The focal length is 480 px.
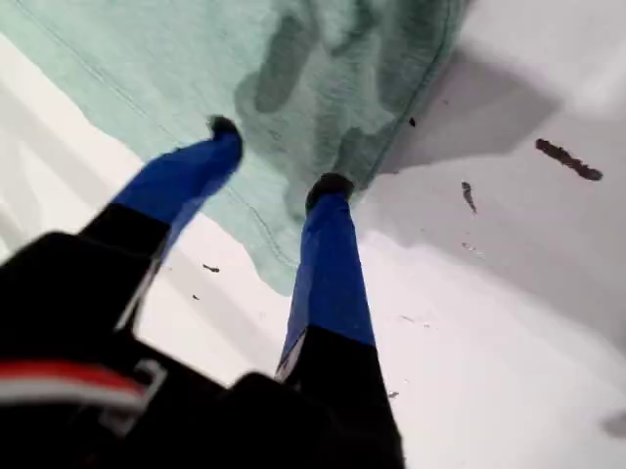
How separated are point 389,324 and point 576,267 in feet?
0.263

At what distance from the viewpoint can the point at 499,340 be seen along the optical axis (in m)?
0.176

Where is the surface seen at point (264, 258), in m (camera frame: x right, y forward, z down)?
(-0.022, 0.237, 0.012)

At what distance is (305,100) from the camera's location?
0.559 feet

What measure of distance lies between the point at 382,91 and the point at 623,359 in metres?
0.113

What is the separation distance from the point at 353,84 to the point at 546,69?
0.057 meters

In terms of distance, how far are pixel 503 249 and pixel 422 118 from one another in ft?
0.164

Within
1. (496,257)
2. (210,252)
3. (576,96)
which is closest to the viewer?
(576,96)

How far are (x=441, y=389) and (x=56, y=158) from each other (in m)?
0.269

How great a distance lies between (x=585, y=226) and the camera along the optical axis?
0.138 meters

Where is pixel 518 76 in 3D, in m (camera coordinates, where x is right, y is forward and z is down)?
(0.056, 0.129, -0.042)

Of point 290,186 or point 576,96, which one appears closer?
point 576,96

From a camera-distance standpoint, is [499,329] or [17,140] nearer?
[499,329]

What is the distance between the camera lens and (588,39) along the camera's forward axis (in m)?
0.116

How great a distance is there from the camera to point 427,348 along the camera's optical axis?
0.652ft

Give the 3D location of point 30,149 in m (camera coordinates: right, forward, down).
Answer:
(-0.187, 0.324, -0.057)

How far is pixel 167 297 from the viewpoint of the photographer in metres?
0.323

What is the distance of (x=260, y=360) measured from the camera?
0.291 meters

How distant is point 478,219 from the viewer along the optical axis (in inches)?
6.14

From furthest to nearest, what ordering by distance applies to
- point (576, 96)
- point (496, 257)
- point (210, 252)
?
1. point (210, 252)
2. point (496, 257)
3. point (576, 96)

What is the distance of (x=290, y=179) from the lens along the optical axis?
19.6cm

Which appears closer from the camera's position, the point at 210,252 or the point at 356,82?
the point at 356,82

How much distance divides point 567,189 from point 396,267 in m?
0.068
